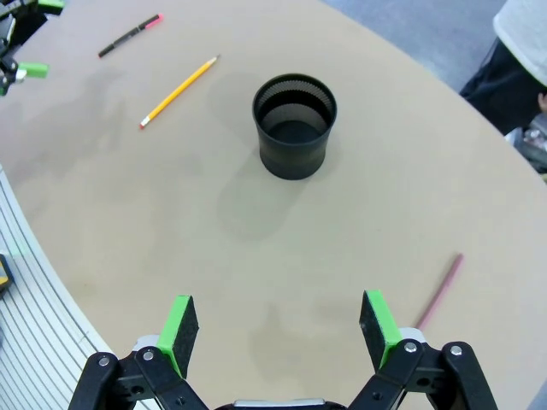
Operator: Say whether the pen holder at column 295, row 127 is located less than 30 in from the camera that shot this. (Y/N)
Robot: Y
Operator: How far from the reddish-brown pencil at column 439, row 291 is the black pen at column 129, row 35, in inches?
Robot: Around 24.5 in
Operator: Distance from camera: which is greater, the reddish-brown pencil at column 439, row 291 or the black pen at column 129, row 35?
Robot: The black pen
